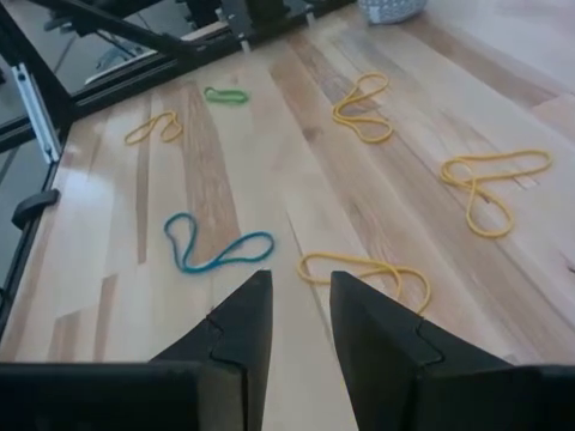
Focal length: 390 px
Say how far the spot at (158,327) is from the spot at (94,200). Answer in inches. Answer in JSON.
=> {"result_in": 8.6}
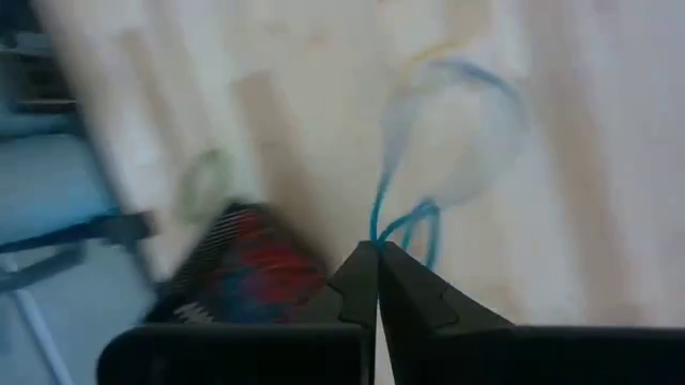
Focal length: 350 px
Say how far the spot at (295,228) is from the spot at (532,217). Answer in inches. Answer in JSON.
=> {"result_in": 7.6}
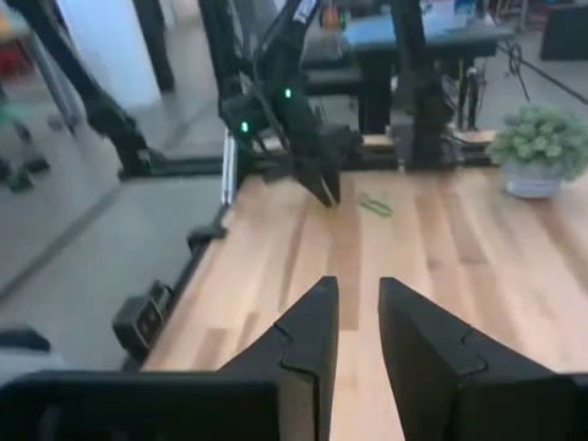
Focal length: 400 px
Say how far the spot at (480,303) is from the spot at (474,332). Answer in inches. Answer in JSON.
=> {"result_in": 17.0}
